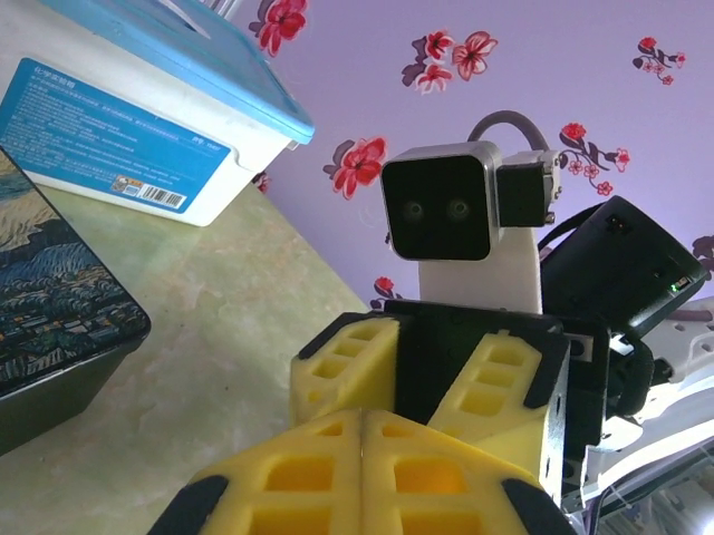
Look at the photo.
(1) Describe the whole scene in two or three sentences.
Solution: A robot gripper with yellow, lattice-like fingers is seen near a greenish marbled tabletop, with a second yellow-fingered gripper and a camera-like device facing it. On the left are a white container with a blue label and a dark box with a painted swirling design. The wall behind is light purple with red and pink flowers.
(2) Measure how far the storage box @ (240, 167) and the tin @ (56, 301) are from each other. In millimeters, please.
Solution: About 279 mm, straight-line.
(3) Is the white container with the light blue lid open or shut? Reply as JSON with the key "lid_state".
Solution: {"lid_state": "shut"}
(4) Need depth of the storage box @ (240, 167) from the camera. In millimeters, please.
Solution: Its depth is about 477 mm.
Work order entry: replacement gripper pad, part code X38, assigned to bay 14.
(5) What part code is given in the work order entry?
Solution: Part code X38
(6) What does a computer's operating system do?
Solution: It manages the computer's hardware and lets other programs run on it.
